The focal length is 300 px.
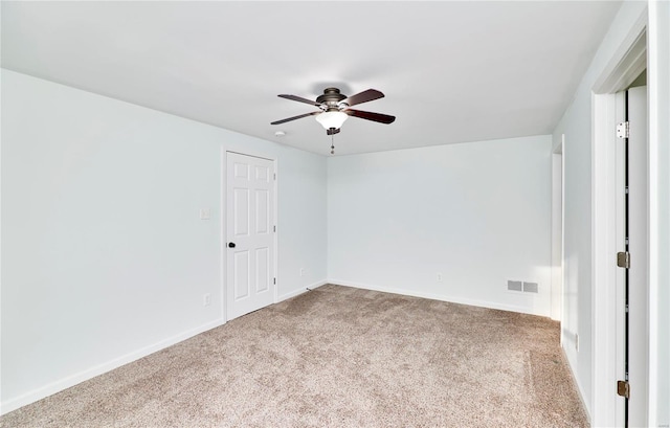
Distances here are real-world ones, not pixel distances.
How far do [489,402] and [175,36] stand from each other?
3087mm

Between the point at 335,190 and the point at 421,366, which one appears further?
the point at 335,190

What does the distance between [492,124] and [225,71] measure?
281 cm

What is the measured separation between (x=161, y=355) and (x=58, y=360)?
0.76m

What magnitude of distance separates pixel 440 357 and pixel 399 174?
2835 mm

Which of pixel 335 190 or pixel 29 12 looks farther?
pixel 335 190

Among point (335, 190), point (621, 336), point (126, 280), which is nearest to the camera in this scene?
point (621, 336)

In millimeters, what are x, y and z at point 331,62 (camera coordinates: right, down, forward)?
(-23, -966, 1935)

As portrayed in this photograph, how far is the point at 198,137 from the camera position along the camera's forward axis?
11.0 ft

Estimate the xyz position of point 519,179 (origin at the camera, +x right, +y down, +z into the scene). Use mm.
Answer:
(2439, -456, 4012)

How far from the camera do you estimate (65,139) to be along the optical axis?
2.38 metres

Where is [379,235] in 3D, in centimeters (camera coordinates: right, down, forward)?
(74, 37, 506)

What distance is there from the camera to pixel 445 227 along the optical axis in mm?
4508

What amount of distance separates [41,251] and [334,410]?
2.43 m

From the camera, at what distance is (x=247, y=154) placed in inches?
156

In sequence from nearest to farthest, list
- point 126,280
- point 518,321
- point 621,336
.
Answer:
point 621,336, point 126,280, point 518,321

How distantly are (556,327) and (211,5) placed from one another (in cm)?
441

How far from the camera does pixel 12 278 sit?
6.95 feet

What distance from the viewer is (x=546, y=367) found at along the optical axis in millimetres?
2621

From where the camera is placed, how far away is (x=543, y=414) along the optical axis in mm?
2035

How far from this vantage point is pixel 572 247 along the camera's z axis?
258cm

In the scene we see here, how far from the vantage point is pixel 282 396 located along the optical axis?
88.4 inches

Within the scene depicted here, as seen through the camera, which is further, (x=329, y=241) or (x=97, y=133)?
(x=329, y=241)
